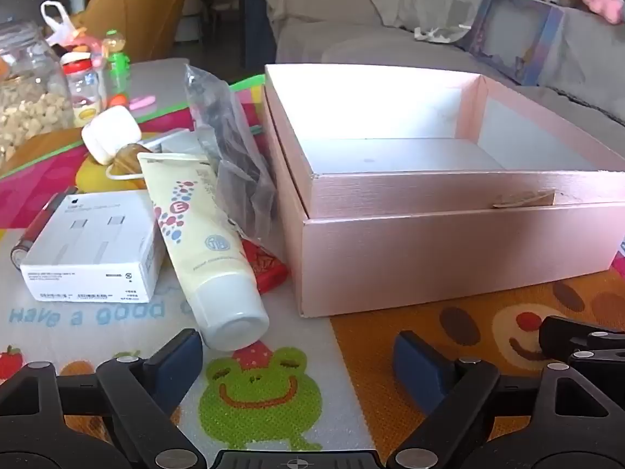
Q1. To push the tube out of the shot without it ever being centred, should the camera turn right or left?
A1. right

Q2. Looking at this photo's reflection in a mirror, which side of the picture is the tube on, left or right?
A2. right

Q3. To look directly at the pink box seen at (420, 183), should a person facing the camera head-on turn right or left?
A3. left

